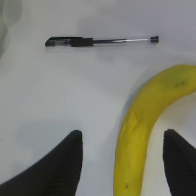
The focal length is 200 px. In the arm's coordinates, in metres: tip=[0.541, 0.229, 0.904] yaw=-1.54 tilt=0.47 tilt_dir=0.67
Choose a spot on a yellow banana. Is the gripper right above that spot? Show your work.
Yellow banana: at (151, 110)
Spot straight below the gripper: (147, 122)
Gap right in the picture ≈ 0.004 m
Gap up in the picture ≈ 0.013 m
Picture right, in the arm's axes = (cos(yaw), sin(yaw)) = (cos(-1.54), sin(-1.54)) = (0.031, -1.000)
Picture up, in the arm's axes = (-sin(yaw), cos(yaw)) = (1.000, 0.031)
Move = gap right · picture right + gap up · picture up = 0.004 · (0.031, -1.000) + 0.013 · (1.000, 0.031) = (0.013, -0.004) m
Goal = tip + move = (0.541, 0.229) + (0.013, -0.004) = (0.554, 0.225) m
Length of the move = √(0.013² + (-0.004)²) = 0.014 m
Lined up (within 0.02 m)? 0.014 < 0.02, so yes
